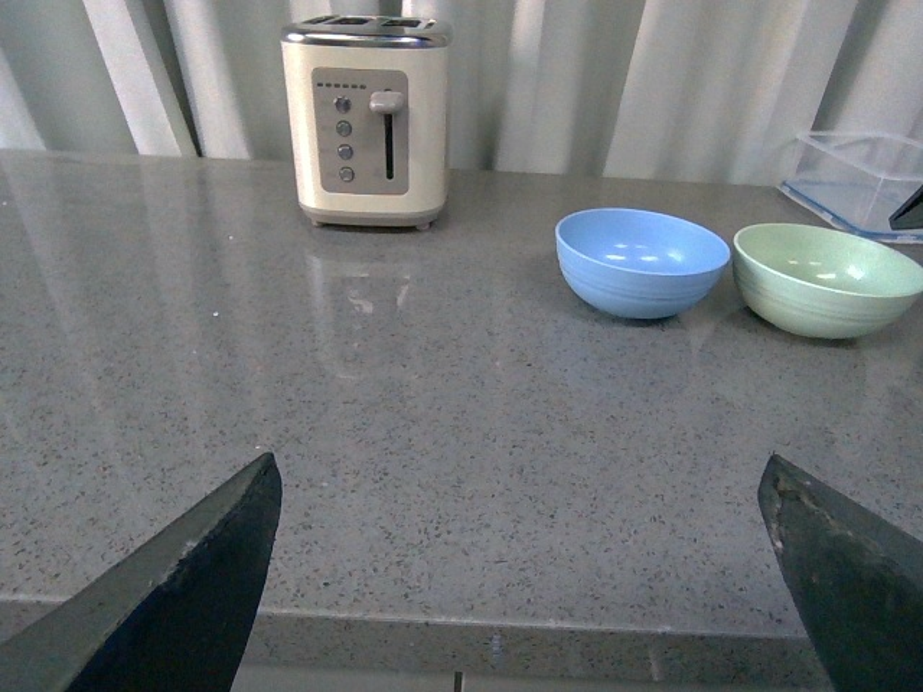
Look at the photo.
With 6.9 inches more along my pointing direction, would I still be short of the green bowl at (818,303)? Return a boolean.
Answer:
true
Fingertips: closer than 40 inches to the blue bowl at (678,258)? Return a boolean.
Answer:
true
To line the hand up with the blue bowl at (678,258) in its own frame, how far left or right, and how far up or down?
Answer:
6.9 inches right / 4.0 inches down
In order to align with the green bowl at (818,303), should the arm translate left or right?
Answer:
right
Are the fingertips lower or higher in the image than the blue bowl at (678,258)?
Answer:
lower
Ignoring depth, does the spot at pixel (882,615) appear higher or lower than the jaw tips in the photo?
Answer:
lower
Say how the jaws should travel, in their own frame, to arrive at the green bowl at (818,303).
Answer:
9.3 inches right / 3.7 inches down / 10.9 inches forward
